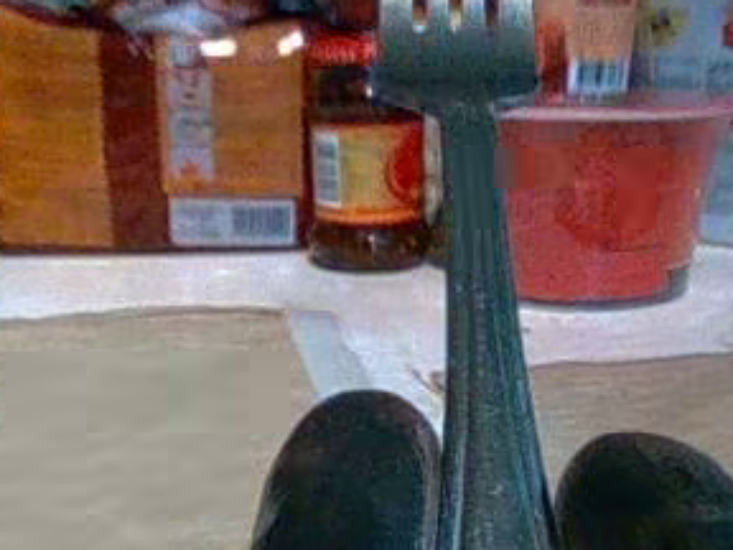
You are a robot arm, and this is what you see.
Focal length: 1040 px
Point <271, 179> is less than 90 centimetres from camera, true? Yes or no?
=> yes
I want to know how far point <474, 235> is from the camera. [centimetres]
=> around 13 centimetres
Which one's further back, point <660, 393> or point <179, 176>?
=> point <179, 176>
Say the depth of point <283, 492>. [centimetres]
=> around 8 centimetres
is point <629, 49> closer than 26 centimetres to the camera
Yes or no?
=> no
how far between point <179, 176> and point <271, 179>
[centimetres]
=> around 4 centimetres
